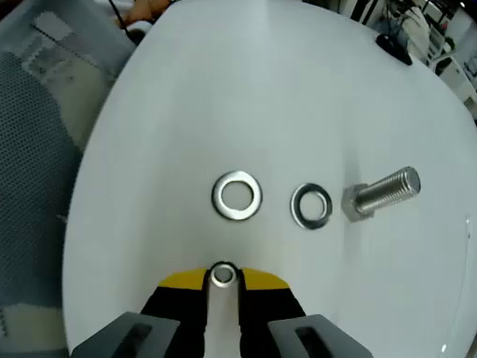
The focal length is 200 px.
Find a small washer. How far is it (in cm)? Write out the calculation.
Location: (236, 176)
Endpoints: (219, 178), (254, 213)
Size in pixels = sqrt((254 - 219)^2 + (213 - 178)^2) = 49 px
Actual size: about 3.5 cm
Distance = focal length * actual size / size in pixels = 200 * 3.5 / 49 = 14.3 cm
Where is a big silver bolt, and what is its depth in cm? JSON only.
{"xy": [362, 198], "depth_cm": 11.7}
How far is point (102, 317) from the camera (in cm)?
11.2
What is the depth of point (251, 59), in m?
0.184
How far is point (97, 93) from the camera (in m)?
0.183
